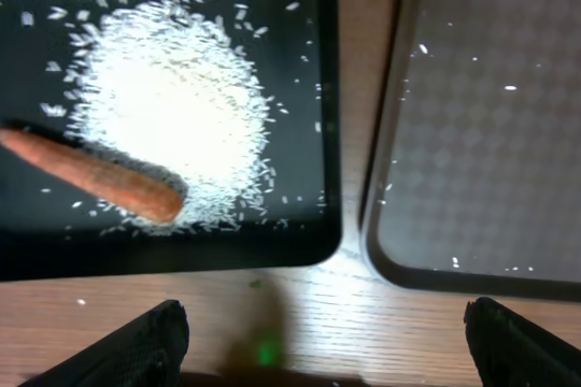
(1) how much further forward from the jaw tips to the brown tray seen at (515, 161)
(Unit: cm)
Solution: Around 17.3 cm to go.
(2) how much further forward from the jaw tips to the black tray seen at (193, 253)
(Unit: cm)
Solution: Around 13.7 cm to go.
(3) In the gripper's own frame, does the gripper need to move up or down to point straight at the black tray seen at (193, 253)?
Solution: In the end effector's frame, the vertical direction toward the black tray seen at (193, 253) is down.
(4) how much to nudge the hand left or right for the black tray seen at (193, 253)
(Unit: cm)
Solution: Best guess: 9.5 cm left.
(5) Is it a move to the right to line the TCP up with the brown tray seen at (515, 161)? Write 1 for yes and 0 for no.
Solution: 1
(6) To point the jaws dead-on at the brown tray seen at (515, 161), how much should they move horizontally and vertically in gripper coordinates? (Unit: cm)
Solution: The gripper should go 14.3 cm right and 2.1 cm down.
